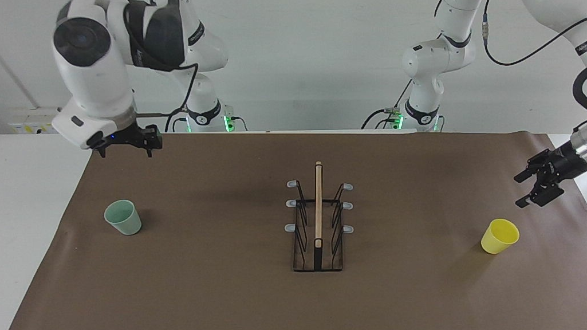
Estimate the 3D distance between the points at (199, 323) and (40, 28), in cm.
153.7
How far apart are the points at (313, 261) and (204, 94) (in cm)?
71.2
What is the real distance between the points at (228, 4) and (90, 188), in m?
0.943
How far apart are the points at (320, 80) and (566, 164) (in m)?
1.293
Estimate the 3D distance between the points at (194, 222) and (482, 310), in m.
0.812
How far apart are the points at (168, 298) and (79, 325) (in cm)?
20.8
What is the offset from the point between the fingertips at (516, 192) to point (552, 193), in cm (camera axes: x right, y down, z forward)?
1.6, 0.4, -10.9
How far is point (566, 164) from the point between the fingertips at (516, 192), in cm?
14.1
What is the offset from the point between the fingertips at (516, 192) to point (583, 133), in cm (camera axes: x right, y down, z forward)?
4.8, -11.7, -15.4
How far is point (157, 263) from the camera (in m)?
0.945
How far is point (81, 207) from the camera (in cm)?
104.2
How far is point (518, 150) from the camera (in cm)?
121.4
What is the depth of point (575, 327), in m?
0.867
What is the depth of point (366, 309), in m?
0.882
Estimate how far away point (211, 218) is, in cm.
102.9
